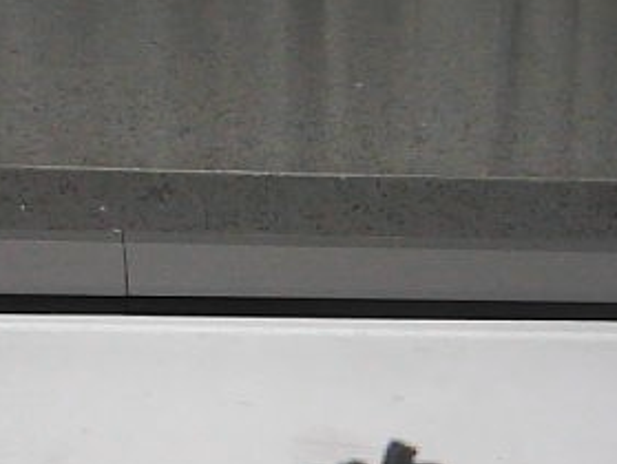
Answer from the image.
The point at (487, 246) sits 64.1 centimetres from the camera.
The point at (189, 405) sits 57.8 centimetres from the camera.
The point at (443, 140) sits 66.7 centimetres from the camera.
